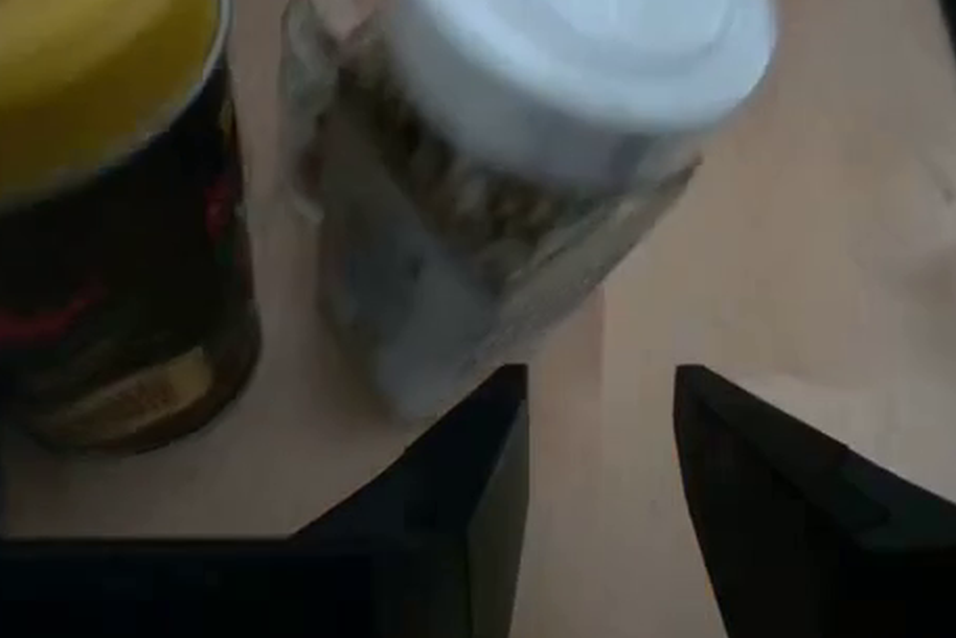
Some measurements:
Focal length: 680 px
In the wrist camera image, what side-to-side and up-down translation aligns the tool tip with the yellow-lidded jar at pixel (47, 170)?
5.2 cm to the left and 4.5 cm up, then it's aligned.
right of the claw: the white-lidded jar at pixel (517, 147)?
no
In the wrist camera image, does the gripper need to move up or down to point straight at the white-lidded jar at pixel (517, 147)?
Move up in the image.
